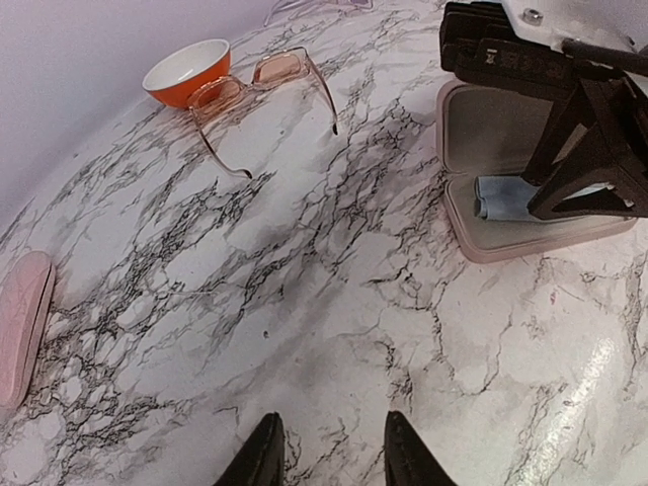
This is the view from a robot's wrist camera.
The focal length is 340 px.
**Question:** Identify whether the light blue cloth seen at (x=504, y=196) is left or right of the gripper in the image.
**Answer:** right

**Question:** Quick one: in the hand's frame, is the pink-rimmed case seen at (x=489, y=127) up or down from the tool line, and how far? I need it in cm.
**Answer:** up: 7.7 cm

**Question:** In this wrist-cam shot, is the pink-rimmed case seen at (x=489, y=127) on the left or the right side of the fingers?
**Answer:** right

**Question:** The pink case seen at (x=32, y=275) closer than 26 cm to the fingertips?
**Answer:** no

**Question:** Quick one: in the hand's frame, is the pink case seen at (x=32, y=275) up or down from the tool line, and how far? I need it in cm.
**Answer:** down: 3.5 cm

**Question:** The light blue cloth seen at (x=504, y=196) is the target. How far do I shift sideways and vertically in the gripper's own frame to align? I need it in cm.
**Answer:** right: 12.3 cm; up: 2.9 cm

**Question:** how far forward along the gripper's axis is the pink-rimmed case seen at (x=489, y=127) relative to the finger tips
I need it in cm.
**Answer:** 16.6 cm

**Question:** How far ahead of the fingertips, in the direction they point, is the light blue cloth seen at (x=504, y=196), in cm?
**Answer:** 15.6 cm

